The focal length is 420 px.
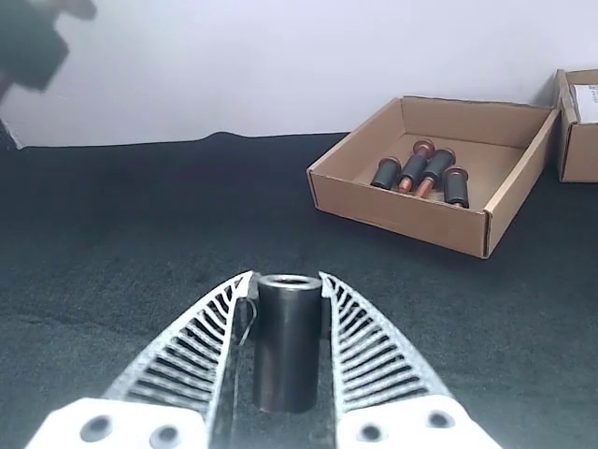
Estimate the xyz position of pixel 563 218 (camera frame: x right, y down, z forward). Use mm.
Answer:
(194, -1, 309)

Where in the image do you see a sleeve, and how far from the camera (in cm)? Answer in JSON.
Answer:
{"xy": [287, 340], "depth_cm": 12.1}

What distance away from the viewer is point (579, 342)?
230 mm

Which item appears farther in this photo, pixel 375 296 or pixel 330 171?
pixel 330 171

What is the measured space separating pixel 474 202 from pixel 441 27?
179mm

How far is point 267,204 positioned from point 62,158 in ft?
1.436

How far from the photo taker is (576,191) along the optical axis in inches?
12.97

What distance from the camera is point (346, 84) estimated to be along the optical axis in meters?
0.465

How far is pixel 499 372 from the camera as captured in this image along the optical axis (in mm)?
229

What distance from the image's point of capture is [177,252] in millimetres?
395

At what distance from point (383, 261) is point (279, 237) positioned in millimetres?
99

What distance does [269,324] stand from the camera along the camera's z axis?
0.404ft

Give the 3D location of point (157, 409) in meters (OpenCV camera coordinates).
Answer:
(-0.026, 0.035, 0.079)

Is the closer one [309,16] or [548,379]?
[548,379]

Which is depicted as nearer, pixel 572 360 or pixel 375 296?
pixel 572 360

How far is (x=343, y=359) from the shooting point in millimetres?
96

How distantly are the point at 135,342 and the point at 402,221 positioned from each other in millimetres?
216

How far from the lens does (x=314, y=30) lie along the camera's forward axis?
1.447 feet
